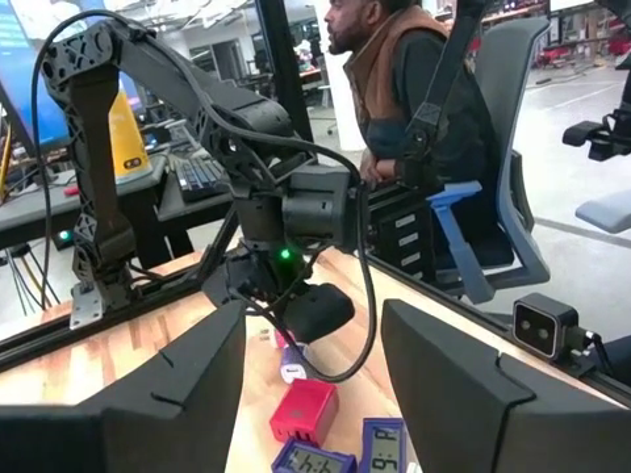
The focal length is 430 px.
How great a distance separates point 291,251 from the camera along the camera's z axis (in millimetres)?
433

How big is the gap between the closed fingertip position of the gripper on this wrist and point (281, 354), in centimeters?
41.2

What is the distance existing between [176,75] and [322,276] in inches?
14.64

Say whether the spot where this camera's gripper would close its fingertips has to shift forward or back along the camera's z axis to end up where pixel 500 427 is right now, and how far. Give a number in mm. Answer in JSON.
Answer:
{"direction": "back", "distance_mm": 48}

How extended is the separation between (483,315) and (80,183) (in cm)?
52.6

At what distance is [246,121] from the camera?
0.369 metres

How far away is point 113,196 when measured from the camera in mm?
574

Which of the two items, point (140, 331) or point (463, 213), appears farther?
point (463, 213)

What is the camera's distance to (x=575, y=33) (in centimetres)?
520.3

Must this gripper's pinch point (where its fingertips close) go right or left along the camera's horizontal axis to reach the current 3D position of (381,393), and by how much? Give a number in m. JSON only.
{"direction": "right", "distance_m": 0.063}

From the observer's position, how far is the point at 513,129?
3.617 ft

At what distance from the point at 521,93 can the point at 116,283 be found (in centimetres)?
99.3

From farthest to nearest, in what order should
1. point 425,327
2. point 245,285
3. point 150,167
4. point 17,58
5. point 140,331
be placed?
1. point 150,167
2. point 17,58
3. point 140,331
4. point 245,285
5. point 425,327

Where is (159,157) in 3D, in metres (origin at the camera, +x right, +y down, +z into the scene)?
(-0.438, -0.223, 1.160)

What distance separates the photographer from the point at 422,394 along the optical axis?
85 millimetres

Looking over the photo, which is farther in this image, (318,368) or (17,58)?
(17,58)

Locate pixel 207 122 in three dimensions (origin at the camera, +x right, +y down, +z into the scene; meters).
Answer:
(-0.099, -0.103, 0.380)

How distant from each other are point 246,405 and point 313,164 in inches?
10.06

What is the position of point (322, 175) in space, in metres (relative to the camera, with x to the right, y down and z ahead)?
(0.005, -0.054, 0.379)

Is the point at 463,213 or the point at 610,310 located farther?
the point at 610,310

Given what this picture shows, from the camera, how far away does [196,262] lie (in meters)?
0.784

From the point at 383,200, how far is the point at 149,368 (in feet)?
2.641

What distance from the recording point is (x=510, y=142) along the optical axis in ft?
3.680

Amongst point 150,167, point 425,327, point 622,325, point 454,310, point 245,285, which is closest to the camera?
point 425,327

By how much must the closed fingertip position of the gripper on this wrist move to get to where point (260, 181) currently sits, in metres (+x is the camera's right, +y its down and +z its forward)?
(-0.049, -0.068, 0.265)

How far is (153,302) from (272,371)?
0.292 m

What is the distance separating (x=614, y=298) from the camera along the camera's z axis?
175.7cm
